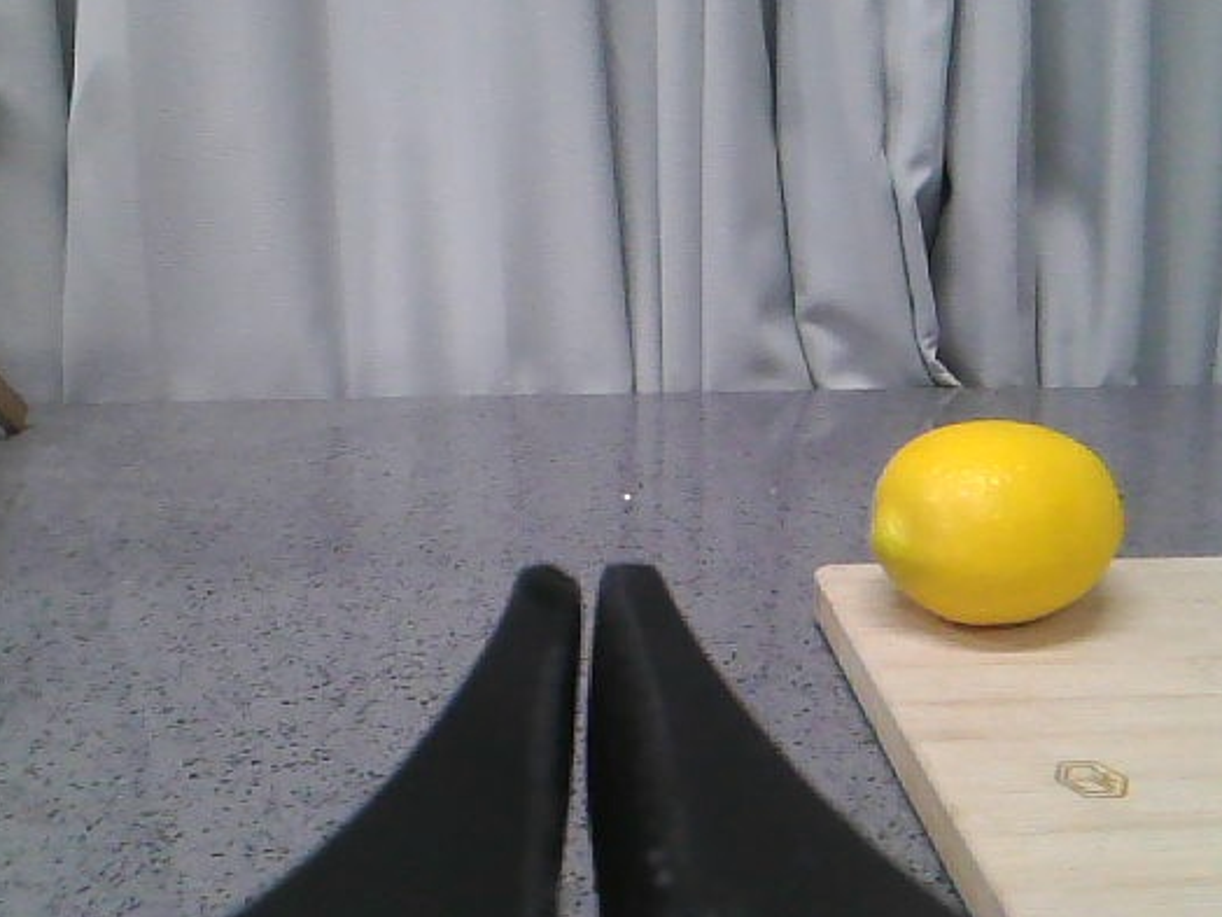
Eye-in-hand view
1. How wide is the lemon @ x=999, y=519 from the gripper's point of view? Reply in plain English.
The estimated width of the lemon @ x=999, y=519 is 3.0 in.
